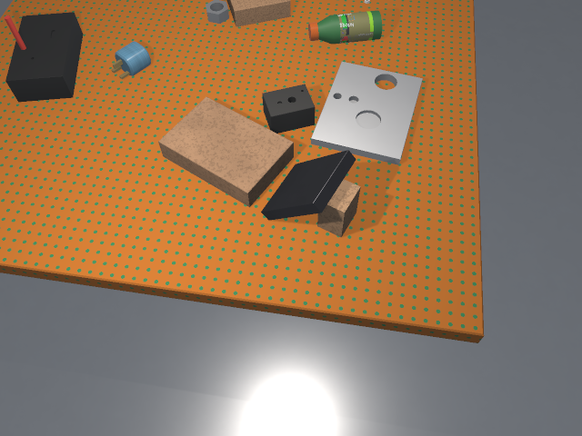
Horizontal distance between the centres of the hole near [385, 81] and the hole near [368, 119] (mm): 89 millimetres
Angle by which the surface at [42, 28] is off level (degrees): 0°
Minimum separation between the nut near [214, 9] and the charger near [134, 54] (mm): 145 millimetres
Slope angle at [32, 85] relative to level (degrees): 90°
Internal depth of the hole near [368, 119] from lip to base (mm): 6 millimetres
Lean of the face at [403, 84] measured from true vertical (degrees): 90°
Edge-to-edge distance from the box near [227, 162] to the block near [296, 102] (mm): 18 millimetres
